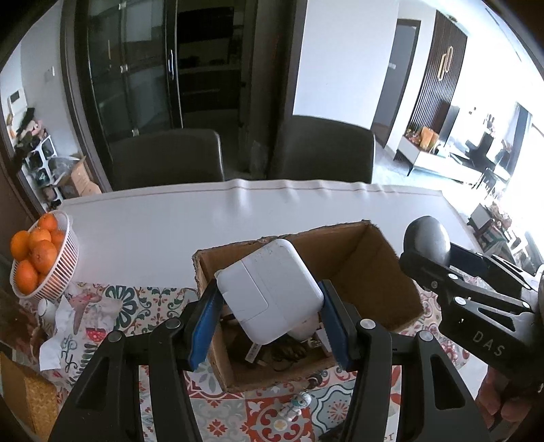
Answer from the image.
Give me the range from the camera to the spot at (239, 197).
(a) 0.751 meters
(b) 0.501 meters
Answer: b
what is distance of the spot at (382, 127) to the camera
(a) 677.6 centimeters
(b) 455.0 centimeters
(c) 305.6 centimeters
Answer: c
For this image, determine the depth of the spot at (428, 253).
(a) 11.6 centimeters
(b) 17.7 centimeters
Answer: a
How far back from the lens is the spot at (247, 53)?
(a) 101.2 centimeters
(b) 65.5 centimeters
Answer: a
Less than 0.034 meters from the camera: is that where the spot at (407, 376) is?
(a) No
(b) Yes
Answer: a
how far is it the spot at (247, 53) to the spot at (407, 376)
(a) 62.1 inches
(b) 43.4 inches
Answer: a
